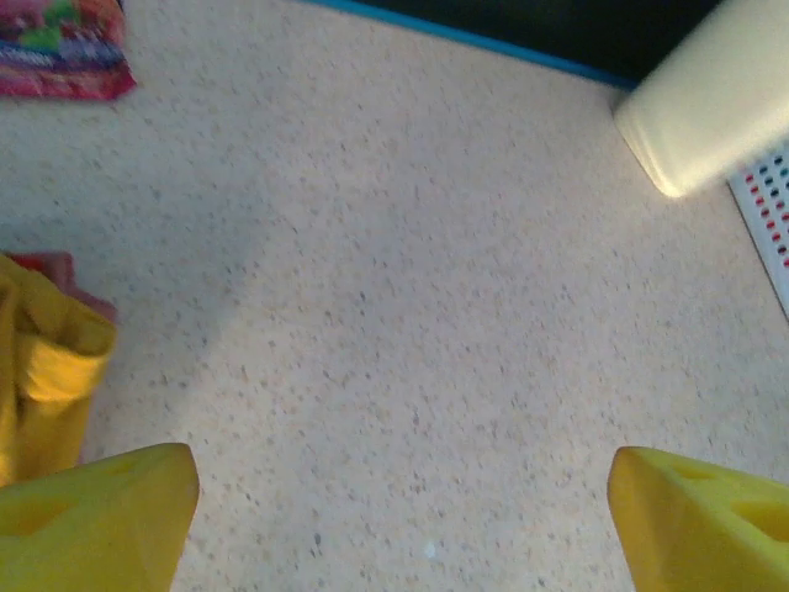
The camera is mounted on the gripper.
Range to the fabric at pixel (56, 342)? 7.2 inches
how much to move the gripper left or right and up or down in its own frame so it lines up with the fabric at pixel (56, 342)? 5.2 inches left, 1.0 inches down
